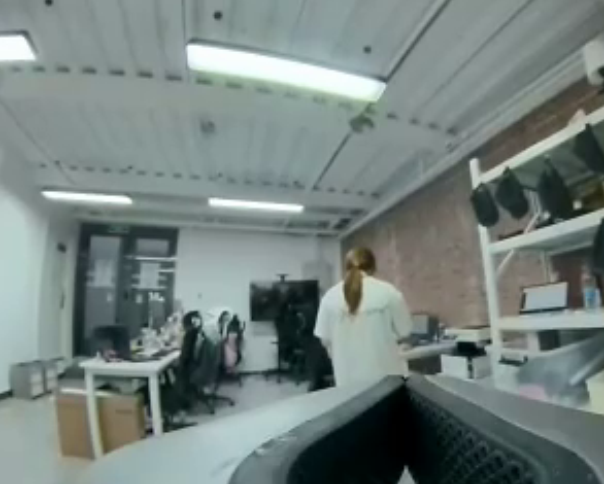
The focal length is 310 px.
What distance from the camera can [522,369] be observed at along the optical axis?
1125 millimetres

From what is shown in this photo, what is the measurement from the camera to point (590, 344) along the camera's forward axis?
3.328ft

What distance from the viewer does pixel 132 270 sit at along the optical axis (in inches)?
200.83

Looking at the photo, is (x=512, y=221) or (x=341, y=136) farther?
(x=341, y=136)

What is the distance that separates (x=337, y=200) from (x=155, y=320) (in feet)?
9.169

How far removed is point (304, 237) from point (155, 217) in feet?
7.841

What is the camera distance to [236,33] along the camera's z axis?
187.5 cm

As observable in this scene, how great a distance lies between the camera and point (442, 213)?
2.931 metres

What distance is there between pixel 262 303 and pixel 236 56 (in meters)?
3.974

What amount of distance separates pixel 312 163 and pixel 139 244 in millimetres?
3285

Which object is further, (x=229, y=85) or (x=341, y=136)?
(x=341, y=136)

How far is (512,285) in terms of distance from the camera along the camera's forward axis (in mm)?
1992

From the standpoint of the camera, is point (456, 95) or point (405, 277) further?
point (405, 277)

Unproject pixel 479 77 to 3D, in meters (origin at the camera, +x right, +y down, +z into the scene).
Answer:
(1.332, -1.329, 1.987)

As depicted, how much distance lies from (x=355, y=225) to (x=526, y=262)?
2.993 m

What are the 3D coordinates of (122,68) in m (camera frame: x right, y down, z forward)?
(-1.450, -1.278, 2.204)

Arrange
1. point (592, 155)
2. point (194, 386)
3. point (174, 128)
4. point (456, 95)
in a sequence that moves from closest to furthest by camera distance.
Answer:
point (592, 155) → point (456, 95) → point (194, 386) → point (174, 128)

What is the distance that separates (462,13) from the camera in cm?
147.1

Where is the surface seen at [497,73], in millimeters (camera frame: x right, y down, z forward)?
(1453, -1346, 1894)

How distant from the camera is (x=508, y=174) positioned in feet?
4.363

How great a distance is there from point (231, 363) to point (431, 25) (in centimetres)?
396.2

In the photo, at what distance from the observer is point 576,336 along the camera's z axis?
1.250 metres

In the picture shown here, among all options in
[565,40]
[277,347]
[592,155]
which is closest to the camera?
[592,155]
